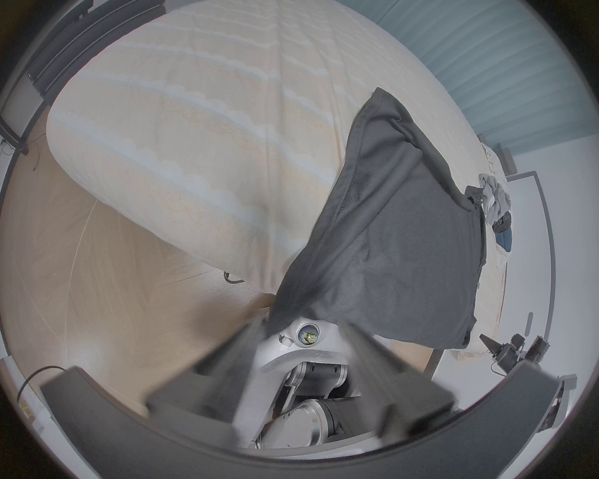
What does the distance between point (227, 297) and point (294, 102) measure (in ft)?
1.77

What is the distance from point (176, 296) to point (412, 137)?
76.1cm

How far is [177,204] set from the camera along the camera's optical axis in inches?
4.37

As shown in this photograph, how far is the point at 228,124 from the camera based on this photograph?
12.2 cm

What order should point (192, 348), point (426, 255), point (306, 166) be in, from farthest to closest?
point (192, 348), point (426, 255), point (306, 166)

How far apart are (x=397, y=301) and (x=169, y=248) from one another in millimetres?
605

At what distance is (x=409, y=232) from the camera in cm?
18.9

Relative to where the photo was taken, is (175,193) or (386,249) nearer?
(175,193)

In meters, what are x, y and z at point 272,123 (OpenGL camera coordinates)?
(-0.025, 0.113, -0.135)

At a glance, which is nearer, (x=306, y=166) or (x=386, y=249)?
(x=306, y=166)

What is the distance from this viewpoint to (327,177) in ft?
0.51

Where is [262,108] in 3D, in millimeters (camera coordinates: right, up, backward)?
(-36, 133, -133)

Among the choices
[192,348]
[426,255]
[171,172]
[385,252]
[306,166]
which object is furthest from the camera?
[192,348]

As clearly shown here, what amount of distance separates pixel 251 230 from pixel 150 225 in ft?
0.31

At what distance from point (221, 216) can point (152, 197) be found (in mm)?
64

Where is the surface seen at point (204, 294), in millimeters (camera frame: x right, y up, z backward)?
(-304, -180, -471)

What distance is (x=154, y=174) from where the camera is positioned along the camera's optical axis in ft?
0.33

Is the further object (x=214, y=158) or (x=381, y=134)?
(x=381, y=134)

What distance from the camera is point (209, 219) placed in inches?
4.70

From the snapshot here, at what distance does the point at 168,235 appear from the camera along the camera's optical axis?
0.12 meters

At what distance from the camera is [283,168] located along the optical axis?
0.455 feet

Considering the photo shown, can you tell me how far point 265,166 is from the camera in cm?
13.3

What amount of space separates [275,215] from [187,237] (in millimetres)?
77
